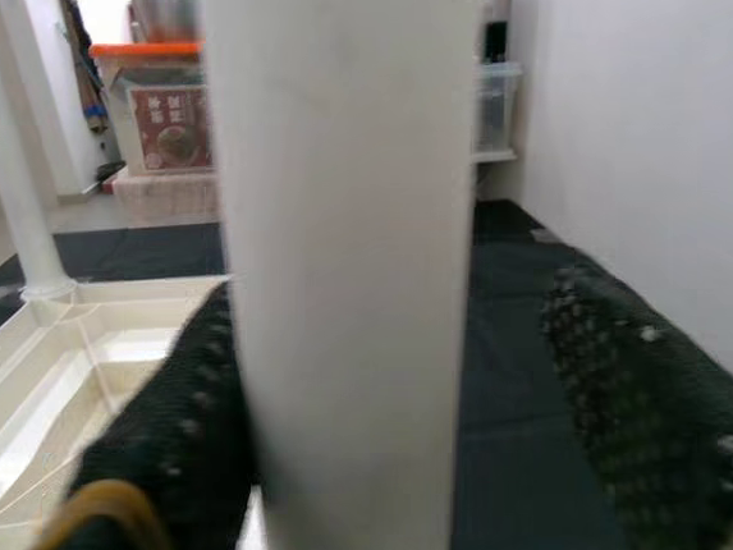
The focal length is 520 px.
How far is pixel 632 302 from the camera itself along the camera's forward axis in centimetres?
7.9

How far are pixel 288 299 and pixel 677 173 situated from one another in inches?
21.86

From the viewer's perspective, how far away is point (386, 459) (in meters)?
0.071

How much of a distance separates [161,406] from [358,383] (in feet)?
0.077

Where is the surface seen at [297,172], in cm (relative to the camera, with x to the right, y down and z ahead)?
(-0.8, -1.2, 5.9)

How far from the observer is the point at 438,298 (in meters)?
0.065

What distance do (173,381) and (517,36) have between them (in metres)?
0.877

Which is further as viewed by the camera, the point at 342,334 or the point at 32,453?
the point at 32,453

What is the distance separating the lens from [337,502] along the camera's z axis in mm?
73

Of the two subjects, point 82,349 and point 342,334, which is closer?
point 342,334

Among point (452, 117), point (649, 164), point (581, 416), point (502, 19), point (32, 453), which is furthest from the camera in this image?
point (502, 19)

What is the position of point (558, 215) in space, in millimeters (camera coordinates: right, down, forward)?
(286, -88, 762)

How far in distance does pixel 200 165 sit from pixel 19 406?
2.108 feet

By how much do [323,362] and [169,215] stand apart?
3.314 ft

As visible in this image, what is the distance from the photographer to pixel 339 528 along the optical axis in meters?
0.075

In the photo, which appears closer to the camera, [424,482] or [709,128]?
[424,482]

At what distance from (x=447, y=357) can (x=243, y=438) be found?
29 millimetres

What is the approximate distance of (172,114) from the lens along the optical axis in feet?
3.166

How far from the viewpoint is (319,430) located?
0.224 ft

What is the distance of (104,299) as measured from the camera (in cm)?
54.3

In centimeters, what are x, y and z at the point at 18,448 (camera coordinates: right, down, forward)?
(-26.2, 13.0, 39.3)

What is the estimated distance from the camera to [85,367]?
475 millimetres

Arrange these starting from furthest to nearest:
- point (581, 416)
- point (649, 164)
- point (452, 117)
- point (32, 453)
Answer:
point (649, 164) → point (32, 453) → point (581, 416) → point (452, 117)
